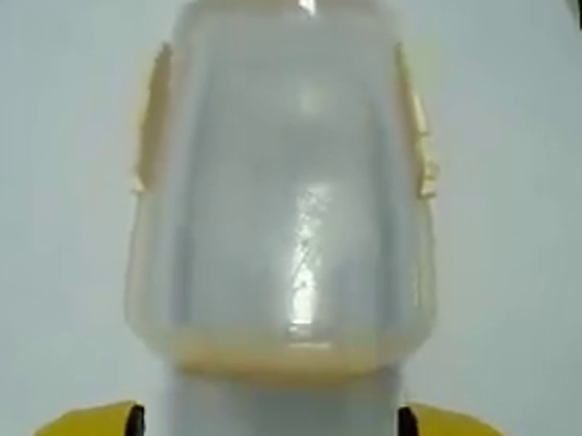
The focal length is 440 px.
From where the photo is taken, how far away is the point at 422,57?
0.271m

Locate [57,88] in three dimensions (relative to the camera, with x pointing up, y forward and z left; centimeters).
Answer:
(9.1, 27.2, 16.5)

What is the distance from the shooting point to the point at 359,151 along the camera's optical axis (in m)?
0.245

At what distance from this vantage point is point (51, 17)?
30.5 cm

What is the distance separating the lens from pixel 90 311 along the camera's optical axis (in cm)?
21.2

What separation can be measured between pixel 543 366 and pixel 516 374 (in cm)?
1.7

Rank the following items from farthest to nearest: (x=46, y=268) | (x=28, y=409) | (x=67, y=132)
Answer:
(x=67, y=132), (x=46, y=268), (x=28, y=409)

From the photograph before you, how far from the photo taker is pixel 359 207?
23.2cm

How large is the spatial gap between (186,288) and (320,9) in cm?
21.3

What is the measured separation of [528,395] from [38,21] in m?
0.440

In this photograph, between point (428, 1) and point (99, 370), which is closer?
point (99, 370)

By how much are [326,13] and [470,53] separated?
0.106 m

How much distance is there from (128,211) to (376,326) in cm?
14.6

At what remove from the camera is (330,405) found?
19.4 centimetres

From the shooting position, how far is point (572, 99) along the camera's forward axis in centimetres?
25.9

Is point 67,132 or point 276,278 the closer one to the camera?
point 276,278

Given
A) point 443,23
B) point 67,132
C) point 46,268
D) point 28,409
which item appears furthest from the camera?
point 443,23

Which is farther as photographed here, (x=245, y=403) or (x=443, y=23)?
(x=443, y=23)

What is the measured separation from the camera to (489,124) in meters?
0.251

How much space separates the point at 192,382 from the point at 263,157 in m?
0.126

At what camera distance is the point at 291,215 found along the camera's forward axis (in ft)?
0.757

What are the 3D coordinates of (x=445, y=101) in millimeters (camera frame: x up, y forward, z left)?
(72, 258, -97)

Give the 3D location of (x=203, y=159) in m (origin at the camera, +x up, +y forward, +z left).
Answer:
(0.033, 0.245, 0.049)
